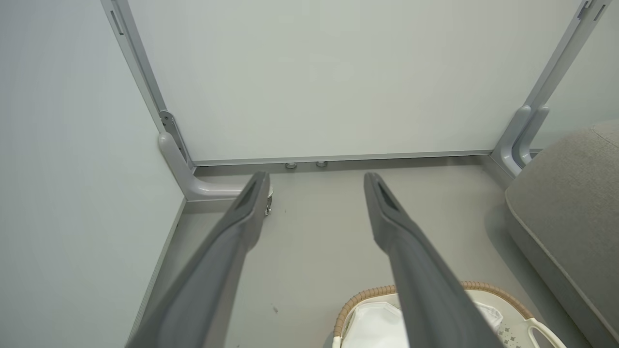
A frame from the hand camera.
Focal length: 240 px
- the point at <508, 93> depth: 61 centimeters
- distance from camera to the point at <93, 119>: 29 centimeters
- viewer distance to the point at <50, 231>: 23 centimeters
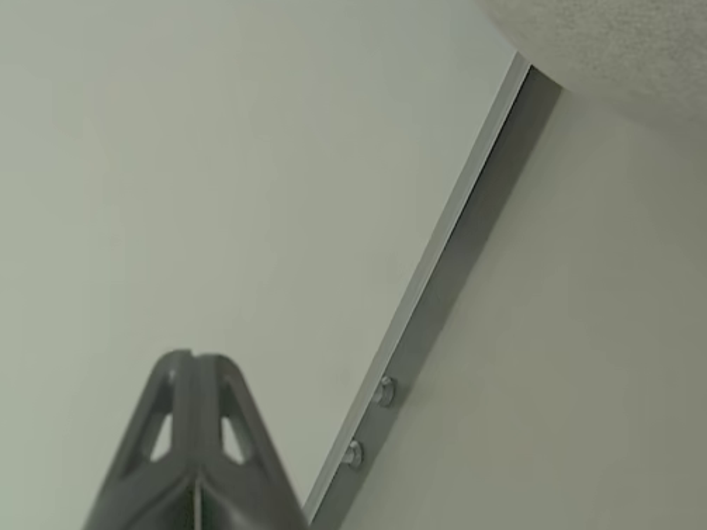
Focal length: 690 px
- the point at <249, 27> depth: 59 centimeters
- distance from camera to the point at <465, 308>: 81 centimeters
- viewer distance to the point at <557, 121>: 75 centimeters
